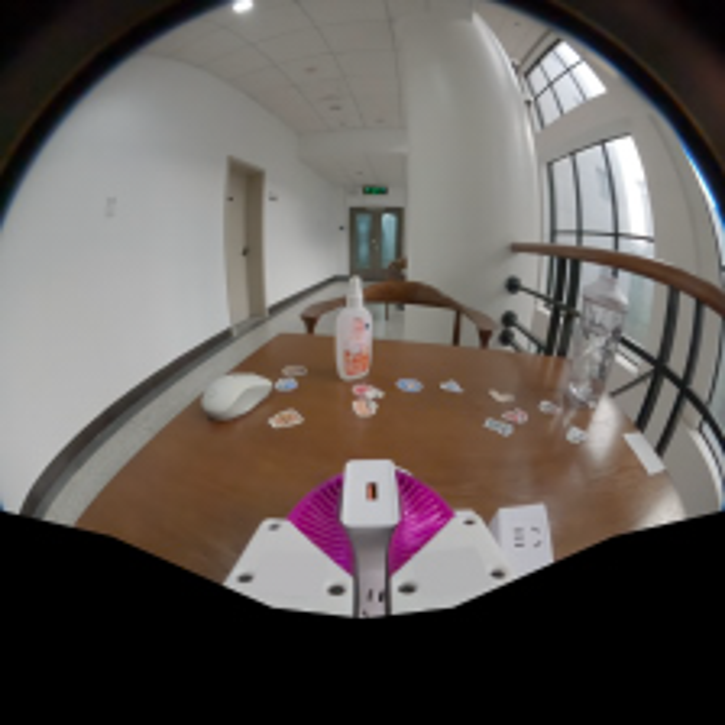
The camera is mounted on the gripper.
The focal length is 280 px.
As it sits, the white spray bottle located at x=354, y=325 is 0.122 m tall.
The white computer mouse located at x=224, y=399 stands 0.036 m high.
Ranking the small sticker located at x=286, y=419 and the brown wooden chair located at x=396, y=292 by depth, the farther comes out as the brown wooden chair.
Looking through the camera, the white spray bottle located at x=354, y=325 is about 0.389 m away.
